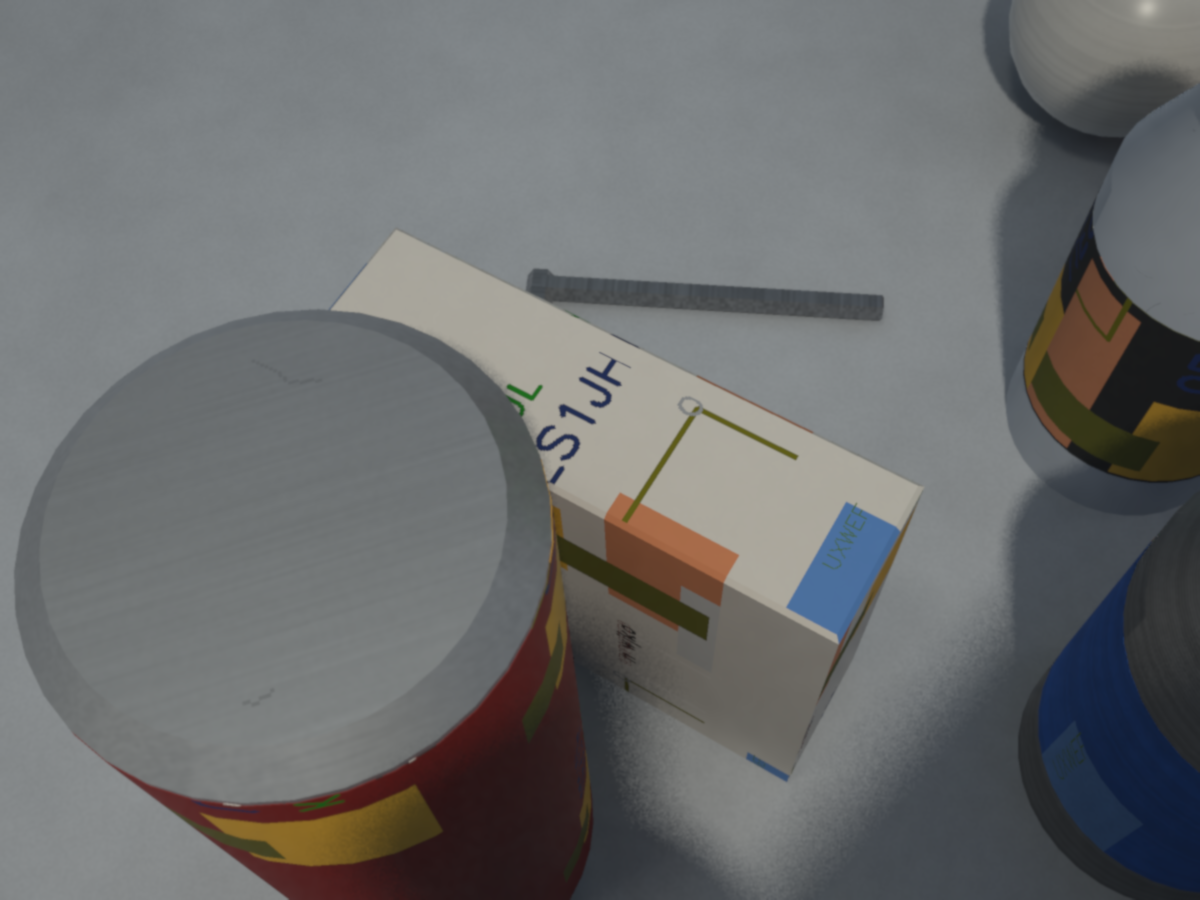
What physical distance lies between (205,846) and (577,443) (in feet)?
0.369

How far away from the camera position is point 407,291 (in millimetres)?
212

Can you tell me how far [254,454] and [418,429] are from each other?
1.6 cm

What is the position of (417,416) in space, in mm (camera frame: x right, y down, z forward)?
(-18, -3, 135)

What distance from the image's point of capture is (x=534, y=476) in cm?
13.5

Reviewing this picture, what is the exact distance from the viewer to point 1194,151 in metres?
0.206

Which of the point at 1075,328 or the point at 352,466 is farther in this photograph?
the point at 1075,328

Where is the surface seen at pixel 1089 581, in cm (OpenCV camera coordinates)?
(9.7, 2.6, 26.8)

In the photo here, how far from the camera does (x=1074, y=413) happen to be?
0.255 metres

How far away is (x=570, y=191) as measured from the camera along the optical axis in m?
0.317

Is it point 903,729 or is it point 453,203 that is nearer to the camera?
point 903,729

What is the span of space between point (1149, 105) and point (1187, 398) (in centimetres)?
8.7

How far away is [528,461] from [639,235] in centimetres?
18.2

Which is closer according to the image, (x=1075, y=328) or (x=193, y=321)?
(x=1075, y=328)

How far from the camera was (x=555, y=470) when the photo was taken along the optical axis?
0.645ft

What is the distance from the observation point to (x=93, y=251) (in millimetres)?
312

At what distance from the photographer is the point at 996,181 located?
31.4 centimetres
